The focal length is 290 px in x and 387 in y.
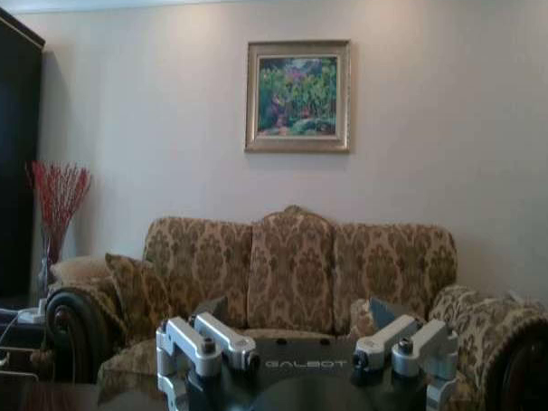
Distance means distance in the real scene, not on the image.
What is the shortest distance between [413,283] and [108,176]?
93.52 inches

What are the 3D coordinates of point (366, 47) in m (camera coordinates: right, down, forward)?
(0.712, -0.909, 2.244)

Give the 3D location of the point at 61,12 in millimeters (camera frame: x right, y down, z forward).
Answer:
(-1872, -1279, 2639)

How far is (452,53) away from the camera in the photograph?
84.89 inches

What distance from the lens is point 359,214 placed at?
2.169 meters

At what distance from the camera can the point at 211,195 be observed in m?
2.322

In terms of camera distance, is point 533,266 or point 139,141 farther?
point 139,141

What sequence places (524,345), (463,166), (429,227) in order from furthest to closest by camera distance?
(463,166)
(429,227)
(524,345)

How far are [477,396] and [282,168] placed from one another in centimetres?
157.5

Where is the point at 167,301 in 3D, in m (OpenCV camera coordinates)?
(-0.622, 0.424, 1.732)

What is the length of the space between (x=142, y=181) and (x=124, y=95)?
0.579 m

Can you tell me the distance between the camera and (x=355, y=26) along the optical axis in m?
2.266

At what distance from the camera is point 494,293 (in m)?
1.965

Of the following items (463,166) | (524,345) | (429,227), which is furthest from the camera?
(463,166)

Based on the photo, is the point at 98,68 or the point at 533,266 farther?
the point at 98,68

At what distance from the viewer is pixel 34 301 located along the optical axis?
80.11 inches

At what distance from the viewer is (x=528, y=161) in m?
2.042

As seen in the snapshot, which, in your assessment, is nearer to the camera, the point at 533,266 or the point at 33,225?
the point at 533,266

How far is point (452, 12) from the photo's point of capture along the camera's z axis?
7.135 feet

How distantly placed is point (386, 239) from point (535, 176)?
120.4cm

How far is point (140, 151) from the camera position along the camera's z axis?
2426mm

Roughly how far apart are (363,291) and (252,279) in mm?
688

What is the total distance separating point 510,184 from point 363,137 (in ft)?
3.475
